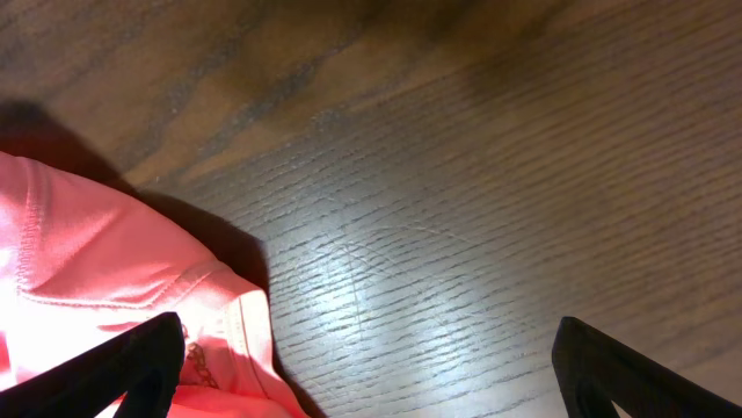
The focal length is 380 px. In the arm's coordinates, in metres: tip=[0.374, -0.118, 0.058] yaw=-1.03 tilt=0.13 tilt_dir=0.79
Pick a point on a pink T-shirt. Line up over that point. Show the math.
Pink T-shirt: pixel (104, 266)
Spot straight below the gripper: (373, 240)
Error right in the picture ≈ -0.099 m
Error up in the picture ≈ -0.001 m
Picture right, in the arm's axes = (cos(yaw), sin(yaw)) = (cos(-1.03), sin(-1.03)) = (0.515, -0.857)
Picture up, in the arm's axes = (-sin(yaw), cos(yaw)) = (0.857, 0.515)
Move = error right * picture right + error up * picture up = -0.099 * (0.515, -0.857) + (-0.001) * (0.857, 0.515) = (-0.052, 0.084) m
Goal = tip + move = (0.374, -0.118) + (-0.052, 0.084) = (0.322, -0.034) m
Distance to move = sqrt((-0.052)^2 + 0.084^2) = 0.099 m
Lined up to begin with (within 0.02 m)? 0.099 >= 0.02, so no
